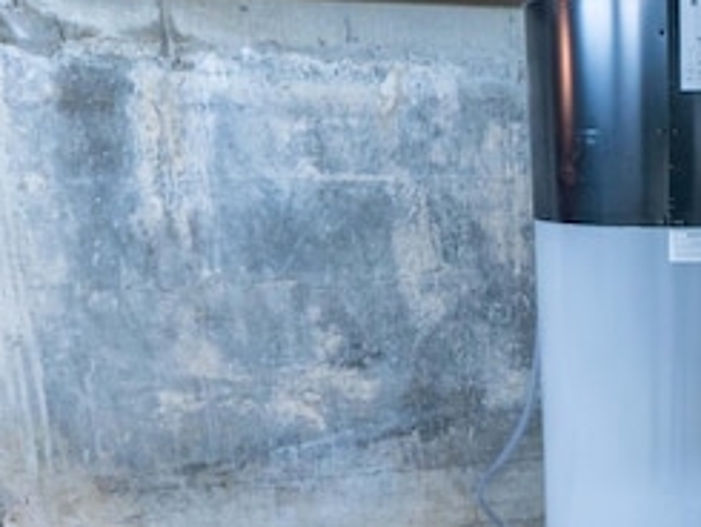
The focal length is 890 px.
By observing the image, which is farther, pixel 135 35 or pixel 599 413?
pixel 135 35

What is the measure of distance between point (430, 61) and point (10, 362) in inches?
48.5

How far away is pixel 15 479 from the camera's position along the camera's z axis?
2.32m

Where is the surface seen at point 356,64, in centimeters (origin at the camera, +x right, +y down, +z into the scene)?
(3, -46, 223)

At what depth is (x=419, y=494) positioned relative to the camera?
7.66 ft

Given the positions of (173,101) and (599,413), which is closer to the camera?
(599,413)

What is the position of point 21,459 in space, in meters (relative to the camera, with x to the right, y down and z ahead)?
(-0.78, 0.49, 2.32)

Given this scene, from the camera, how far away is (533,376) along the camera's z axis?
7.45ft

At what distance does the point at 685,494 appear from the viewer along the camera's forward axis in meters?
1.36

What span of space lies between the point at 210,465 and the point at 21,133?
2.89ft

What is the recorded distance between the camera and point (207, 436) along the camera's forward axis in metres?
2.31

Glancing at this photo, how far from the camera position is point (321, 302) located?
7.46ft

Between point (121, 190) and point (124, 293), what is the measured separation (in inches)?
9.5

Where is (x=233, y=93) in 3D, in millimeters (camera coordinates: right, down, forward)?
(-252, -385, 2230)

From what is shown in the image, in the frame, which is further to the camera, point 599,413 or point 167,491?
point 167,491

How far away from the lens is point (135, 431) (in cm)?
231

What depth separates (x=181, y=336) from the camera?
2.29 m

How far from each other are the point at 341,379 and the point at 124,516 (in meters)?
0.65

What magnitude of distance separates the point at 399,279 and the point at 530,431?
21.5 inches

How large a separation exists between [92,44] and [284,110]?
1.42 ft

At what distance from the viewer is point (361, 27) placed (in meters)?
2.22
